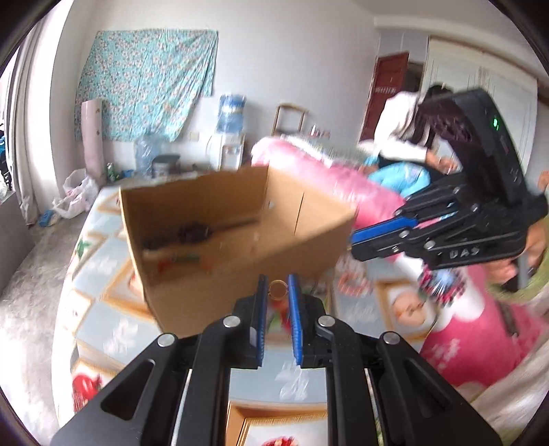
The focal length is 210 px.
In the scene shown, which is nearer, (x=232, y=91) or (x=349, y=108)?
(x=232, y=91)

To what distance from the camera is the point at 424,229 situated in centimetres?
11.3

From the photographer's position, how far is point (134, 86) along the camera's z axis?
124.0cm

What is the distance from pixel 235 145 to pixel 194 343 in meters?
2.083

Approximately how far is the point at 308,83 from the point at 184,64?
4.710ft

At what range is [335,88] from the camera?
2.228m

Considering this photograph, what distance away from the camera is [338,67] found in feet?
6.758

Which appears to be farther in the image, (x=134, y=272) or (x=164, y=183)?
(x=164, y=183)

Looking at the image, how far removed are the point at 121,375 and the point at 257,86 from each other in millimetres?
2388

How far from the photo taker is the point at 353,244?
6.46 inches

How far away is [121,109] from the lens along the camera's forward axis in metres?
1.299

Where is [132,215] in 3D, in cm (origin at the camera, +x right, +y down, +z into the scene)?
(-23.0, -2.5, 28.4)

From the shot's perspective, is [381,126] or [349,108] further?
[349,108]

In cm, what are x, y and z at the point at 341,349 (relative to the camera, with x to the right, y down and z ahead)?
(2.3, 4.1, 6.2)

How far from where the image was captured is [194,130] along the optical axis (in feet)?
5.995

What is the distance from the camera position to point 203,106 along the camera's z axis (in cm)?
172.7

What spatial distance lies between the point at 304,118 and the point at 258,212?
7.561 ft

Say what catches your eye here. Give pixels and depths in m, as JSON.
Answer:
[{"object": "patterned bed", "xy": [113, 309], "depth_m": 0.209}]
